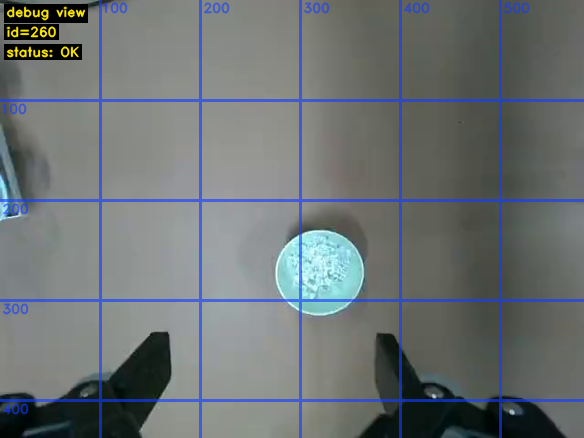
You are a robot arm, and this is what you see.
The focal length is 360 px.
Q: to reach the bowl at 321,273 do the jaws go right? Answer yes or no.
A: Yes.
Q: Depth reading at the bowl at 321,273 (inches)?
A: 22.5
